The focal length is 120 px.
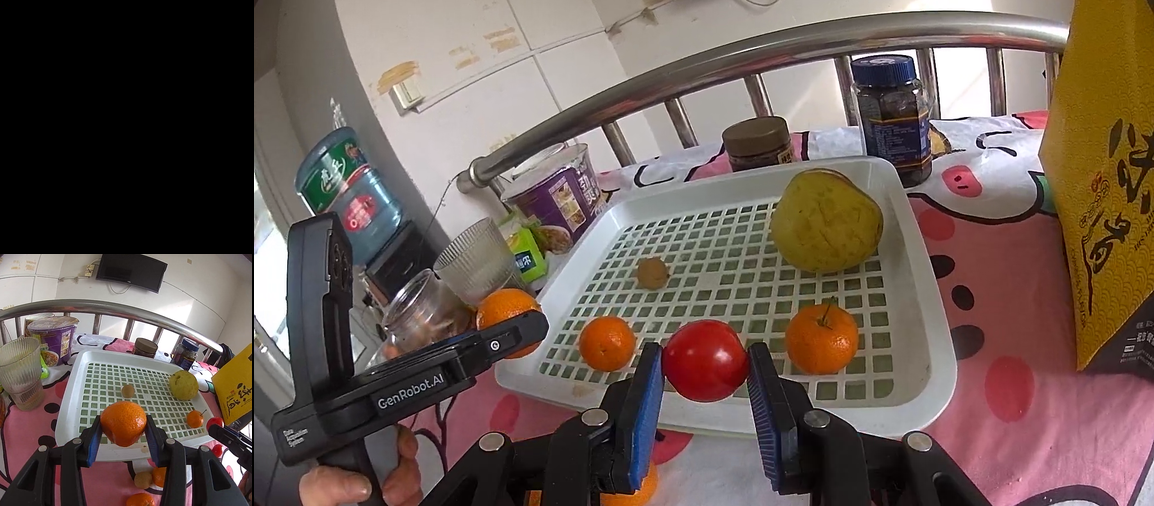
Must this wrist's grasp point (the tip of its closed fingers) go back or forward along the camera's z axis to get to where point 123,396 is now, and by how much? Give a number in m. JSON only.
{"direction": "forward", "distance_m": 0.101}

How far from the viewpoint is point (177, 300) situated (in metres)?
1.226

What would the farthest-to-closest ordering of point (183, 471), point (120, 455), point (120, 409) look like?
point (120, 455)
point (120, 409)
point (183, 471)

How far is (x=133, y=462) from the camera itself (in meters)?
0.147

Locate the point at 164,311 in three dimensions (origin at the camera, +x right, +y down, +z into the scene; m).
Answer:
(0.510, -0.915, 1.338)

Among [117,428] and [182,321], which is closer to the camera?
[117,428]

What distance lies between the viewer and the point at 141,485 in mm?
109

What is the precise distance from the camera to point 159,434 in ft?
0.270

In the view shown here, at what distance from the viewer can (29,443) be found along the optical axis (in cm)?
11.6

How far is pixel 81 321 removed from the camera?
4.303 feet

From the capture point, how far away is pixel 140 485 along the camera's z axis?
10.9 cm

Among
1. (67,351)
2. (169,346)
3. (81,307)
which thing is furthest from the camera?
(169,346)

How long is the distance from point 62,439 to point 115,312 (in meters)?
0.463

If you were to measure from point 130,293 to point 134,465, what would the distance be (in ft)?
5.089

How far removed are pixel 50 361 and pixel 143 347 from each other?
24.6cm

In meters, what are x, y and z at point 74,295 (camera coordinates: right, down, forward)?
(-0.608, -1.037, 1.078)

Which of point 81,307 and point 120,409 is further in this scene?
point 81,307

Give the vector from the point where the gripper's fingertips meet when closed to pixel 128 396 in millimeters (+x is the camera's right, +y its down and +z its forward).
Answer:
(8, -12, 94)

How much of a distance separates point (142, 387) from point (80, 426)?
0.518 ft

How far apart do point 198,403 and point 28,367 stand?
35.3 cm

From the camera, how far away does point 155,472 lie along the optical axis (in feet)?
0.402

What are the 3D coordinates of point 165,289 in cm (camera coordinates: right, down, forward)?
(50.2, -115.8, 112.8)

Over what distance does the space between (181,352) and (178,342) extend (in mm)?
258

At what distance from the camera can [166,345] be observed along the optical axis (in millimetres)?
1683

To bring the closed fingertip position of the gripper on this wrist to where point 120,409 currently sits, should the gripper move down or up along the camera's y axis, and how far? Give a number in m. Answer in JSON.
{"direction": "up", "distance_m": 0.018}

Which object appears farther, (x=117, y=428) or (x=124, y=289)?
(x=124, y=289)

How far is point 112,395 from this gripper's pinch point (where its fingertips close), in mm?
101
